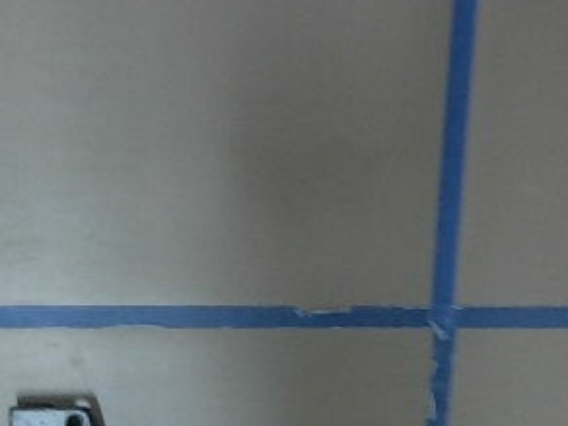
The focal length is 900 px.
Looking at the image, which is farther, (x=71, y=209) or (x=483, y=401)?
(x=483, y=401)

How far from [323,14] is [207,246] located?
0.109 metres

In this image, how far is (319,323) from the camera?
402 mm

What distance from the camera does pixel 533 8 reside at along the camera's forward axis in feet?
1.282

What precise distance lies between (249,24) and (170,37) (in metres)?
0.034

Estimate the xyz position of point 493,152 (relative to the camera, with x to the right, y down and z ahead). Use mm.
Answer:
(90, -26, 398)

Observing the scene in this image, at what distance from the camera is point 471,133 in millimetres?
396

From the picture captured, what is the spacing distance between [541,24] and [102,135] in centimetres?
19.0

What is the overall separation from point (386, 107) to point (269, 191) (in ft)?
0.199

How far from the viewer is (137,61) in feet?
1.242

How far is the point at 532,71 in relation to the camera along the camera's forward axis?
395mm

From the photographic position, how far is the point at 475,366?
16.20 inches

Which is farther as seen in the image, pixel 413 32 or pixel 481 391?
pixel 481 391

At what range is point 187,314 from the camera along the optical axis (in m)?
0.396

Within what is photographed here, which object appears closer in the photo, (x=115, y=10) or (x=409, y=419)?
(x=115, y=10)

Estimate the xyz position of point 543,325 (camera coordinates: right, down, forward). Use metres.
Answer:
(0.116, 0.051, 0.411)

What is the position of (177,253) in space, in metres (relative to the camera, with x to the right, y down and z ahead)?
(-0.046, 0.018, 0.391)

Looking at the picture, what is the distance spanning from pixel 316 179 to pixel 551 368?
0.139m

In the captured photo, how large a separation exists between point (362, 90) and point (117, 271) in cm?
13.1

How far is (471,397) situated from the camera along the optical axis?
0.413 metres

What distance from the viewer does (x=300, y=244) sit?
39.6 centimetres
